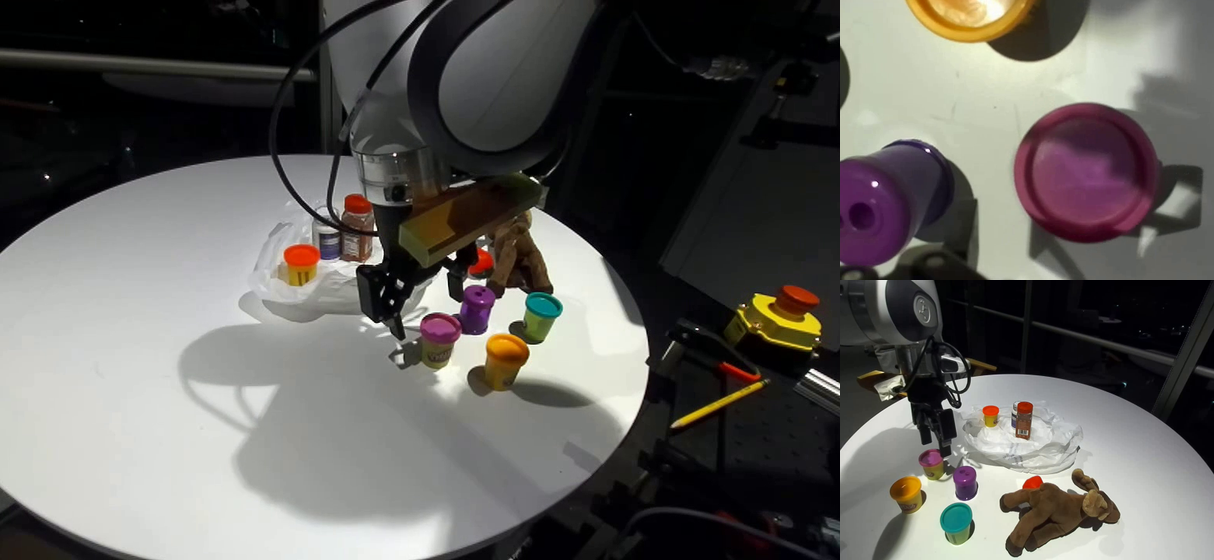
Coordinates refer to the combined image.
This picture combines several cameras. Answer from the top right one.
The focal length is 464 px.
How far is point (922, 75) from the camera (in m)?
0.228
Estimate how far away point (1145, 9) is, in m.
0.200
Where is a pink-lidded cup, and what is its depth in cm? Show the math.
Pixel: (1087, 171)
Opposite edges: (1019, 197), (1154, 149)
Span in pixels = √((1154 − 1019)² + (197 − 149)²) = 143 px
Actual span ≈ 5.1 cm
Distance from the camera = focal length × actual span / span in pixels = 464 × 5.1 / 143 = 16.5 cm
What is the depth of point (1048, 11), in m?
0.209
